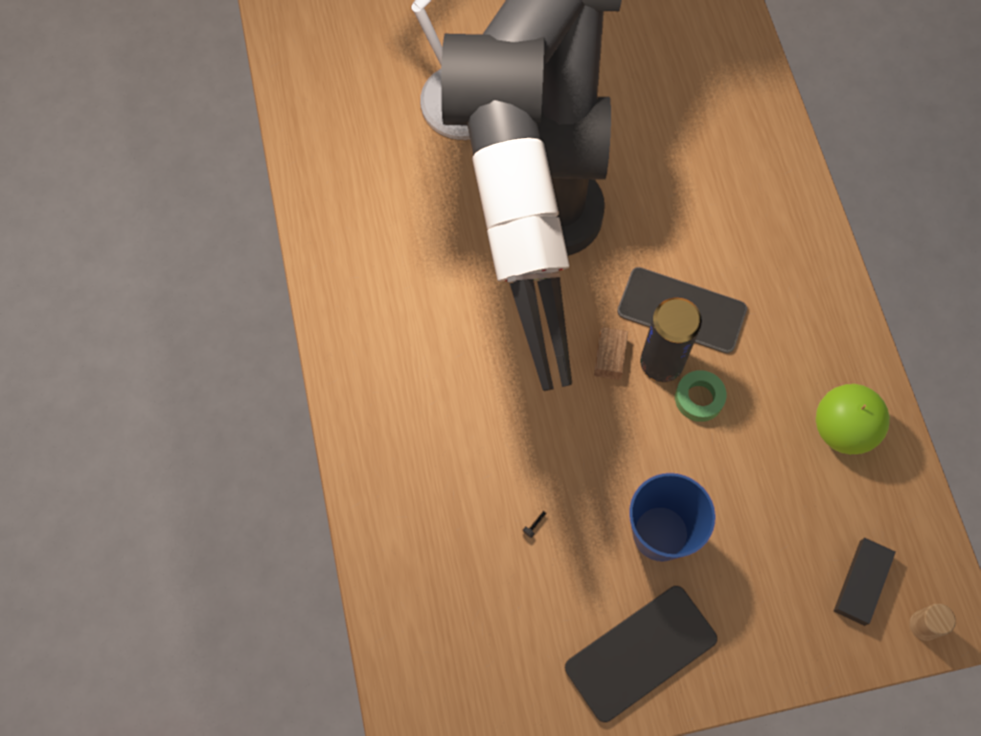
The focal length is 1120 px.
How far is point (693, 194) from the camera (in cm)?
142.4
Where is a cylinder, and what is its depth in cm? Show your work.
Position in the image: (932, 622)
Endpoints: (911, 631), (953, 613)
Size in pixels = √((953 - 911)² + (631 - 613)²) = 46 px
Physical size ≈ 5.0 cm
Distance = focal length × physical size / size in pixels = 1120 × 5.0 / 46 = 121.7 cm
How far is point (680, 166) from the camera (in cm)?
143.8
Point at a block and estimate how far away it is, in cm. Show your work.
Position in the image: (864, 582)
Endpoints: (850, 619), (879, 543)
Size in pixels = √((879 - 850)² + (619 - 543)²) = 81 px
Physical size ≈ 9.1 cm
Distance = focal length × physical size / size in pixels = 1120 × 9.1 / 81 = 125.8 cm
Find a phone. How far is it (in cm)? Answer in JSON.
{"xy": [710, 303], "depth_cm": 136.1}
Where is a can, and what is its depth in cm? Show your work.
Position in the image: (670, 339)
Endpoints: (648, 331), (691, 348)
Size in pixels = √((691 - 648)² + (348 - 331)²) = 46 px
Physical size ≈ 5.0 cm
Distance = focal length × physical size / size in pixels = 1120 × 5.0 / 46 = 121.7 cm
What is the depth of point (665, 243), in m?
1.40
